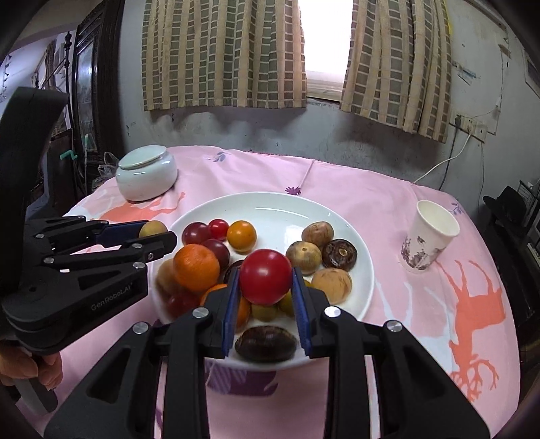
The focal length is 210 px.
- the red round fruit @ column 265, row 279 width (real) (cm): 2.9
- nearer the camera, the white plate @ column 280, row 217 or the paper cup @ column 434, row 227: paper cup
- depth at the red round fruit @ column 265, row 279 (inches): 4.1
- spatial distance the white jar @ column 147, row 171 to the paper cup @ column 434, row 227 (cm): 45.3
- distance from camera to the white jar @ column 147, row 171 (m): 0.333
